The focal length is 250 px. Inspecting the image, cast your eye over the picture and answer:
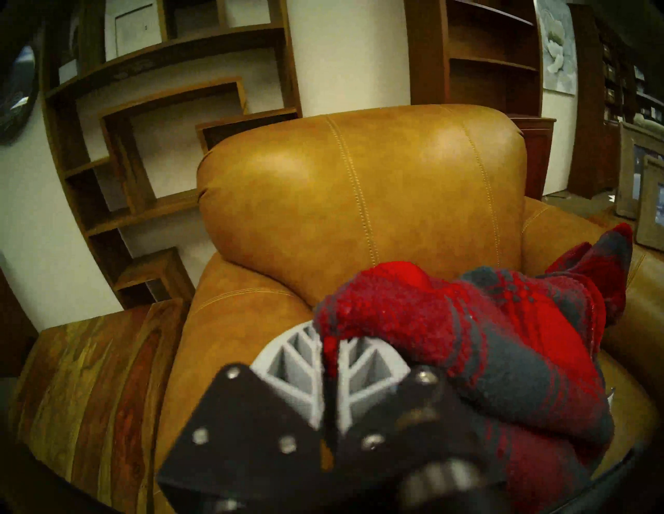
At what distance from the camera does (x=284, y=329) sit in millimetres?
377

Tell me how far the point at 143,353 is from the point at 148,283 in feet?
3.451

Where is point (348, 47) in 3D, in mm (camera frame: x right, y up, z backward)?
(99, 1118, -1214)

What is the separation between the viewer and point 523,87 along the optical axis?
56.68 inches

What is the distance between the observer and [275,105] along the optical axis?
4.074 feet

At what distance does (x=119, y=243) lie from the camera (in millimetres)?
1238

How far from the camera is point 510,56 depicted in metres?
1.420

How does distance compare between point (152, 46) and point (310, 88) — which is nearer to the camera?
point (152, 46)

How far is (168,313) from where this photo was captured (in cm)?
72.8

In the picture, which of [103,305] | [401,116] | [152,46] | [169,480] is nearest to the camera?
[169,480]

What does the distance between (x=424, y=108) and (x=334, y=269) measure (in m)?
0.414

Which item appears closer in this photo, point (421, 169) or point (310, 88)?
point (421, 169)

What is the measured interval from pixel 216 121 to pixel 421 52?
3.723 feet

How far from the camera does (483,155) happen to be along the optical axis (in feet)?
1.637

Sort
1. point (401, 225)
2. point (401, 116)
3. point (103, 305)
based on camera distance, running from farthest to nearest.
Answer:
point (103, 305) > point (401, 116) > point (401, 225)

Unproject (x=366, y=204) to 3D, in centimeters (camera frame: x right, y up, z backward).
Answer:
(6.5, 9.2, -44.4)

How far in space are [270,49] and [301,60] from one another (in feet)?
0.542

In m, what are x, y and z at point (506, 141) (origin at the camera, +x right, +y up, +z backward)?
(0.416, 0.269, -0.534)

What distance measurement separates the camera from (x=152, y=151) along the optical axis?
115.8 cm

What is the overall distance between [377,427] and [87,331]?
1.037 m

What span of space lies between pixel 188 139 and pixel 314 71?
74.1 cm

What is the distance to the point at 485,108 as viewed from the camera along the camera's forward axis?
584mm

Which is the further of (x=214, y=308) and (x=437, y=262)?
(x=437, y=262)
